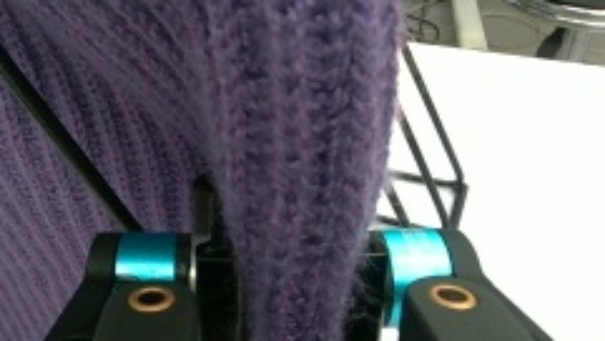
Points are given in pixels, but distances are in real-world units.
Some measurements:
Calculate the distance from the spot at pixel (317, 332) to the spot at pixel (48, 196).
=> 6.2 centimeters
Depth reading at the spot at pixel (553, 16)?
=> 96.3 centimeters
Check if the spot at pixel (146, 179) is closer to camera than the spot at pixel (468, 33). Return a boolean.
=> True
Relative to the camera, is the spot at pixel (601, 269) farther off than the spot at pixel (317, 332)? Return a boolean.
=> True
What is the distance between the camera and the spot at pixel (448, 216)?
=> 25.3 centimeters
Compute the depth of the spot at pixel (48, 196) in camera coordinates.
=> 10.5 centimeters
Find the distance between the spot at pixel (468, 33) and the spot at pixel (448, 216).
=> 145.0 centimeters
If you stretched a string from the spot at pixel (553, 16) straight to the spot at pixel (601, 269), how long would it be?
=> 83.2 centimeters
